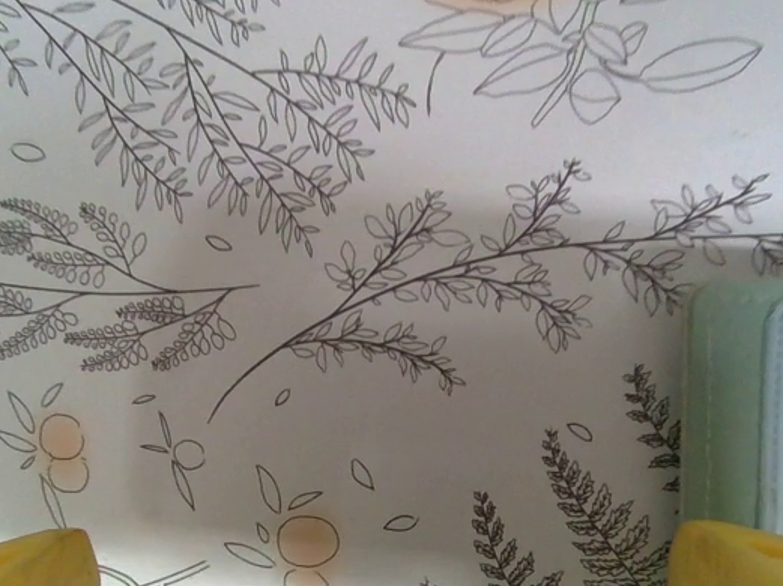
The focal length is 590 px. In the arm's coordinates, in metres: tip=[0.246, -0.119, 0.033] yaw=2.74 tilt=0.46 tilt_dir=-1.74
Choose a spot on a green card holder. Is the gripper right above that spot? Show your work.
Green card holder: pixel (767, 340)
Where the gripper would land: (396, 509)
Offset right in the image ≈ 0.067 m
Offset up in the image ≈ 0.033 m
Image right, in the arm's axes = (cos(yaw), sin(yaw)) = (cos(2.74), sin(2.74)) = (-0.920, 0.391)
Image up, in the arm's axes = (-sin(yaw), cos(yaw)) = (-0.391, -0.920)
Move = offset right × image right + offset up × image up = 0.067 × (-0.920, 0.391) + 0.033 × (-0.391, -0.920) = (-0.075, -0.004) m
Target = tip + move = (0.246, -0.119) + (-0.075, -0.004) = (0.171, -0.123) m
Length of the move = √((-0.075)² + (-0.004)²) = 0.075 m
Lined up (within 0.02 m)? 0.075 ≥ 0.02, so no
